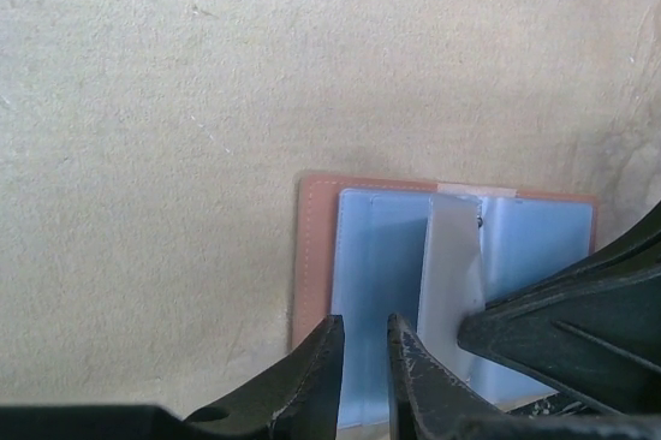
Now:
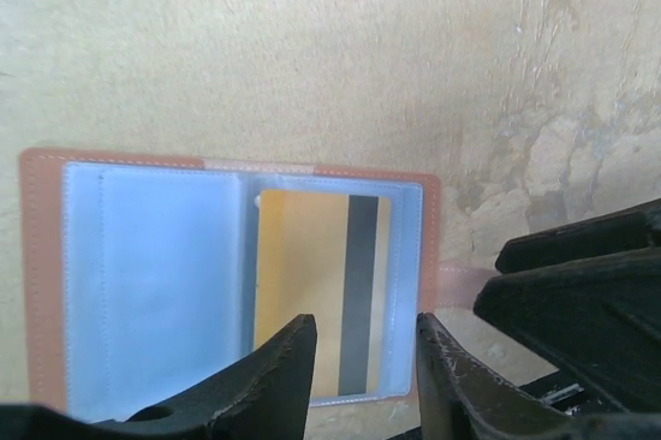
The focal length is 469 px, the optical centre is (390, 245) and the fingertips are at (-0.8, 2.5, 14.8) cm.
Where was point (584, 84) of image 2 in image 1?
out of view
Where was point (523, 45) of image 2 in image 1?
[632, 74]
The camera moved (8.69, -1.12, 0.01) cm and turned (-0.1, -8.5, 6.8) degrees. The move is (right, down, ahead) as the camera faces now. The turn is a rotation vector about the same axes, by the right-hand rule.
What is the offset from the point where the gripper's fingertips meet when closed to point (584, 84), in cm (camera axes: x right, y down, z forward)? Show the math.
Match in image 1: out of view, so can't triangulate
Estimated depth ≈ 23.7 cm
Right of the camera = (x − centre x) × depth ÷ focal length = (584 − 390) × 23.7 ÷ 469 = 9.8 cm
Down from the camera = (y − centre y) × depth ÷ focal length = (84 − 245) × 23.7 ÷ 469 = -8.1 cm
From the fingertips = (right, down, depth) − fingertips = (9.8, -8.1, 23.7) − (-0.8, 2.5, 14.8) = (10.6, -10.6, 8.9) cm
Would the fingertips close on that exact spot? no
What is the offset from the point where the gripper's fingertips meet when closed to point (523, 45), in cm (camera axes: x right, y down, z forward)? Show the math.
Match in image 1: (632, 74)
Lens distortion: small
With the camera's turn undone = (632, 74) rotated by (0.1, 8.5, -6.8) degrees = (703, 23)
Parallax in x = 703 − 523 = 180 px
Pixels from centre = 703 − 390 = 313 px
Depth = (focal length × move right − pixels from centre × move ahead) ÷ parallax = (469 × 8.69 − 313 × 0.01) ÷ 180 = (4075.61 − 3.13) ÷ 180 = 4072.48 ÷ 180 = 22.6 cm
Right of the camera = (x − centre x) × depth ÷ focal length = (523 − 390) × 22.6 ÷ 469 = 6.4 cm
Down from the camera = (y − centre y) × depth ÷ focal length = (45 − 245) × 22.6 ÷ 469 = -9.6 cm
From the fingertips = (right, down, depth) − fingertips = (6.4, -9.6, 22.6) − (-0.8, 2.5, 14.8) = (7.2, -12.1, 7.8) cm
Would the fingertips close on that exact spot? no
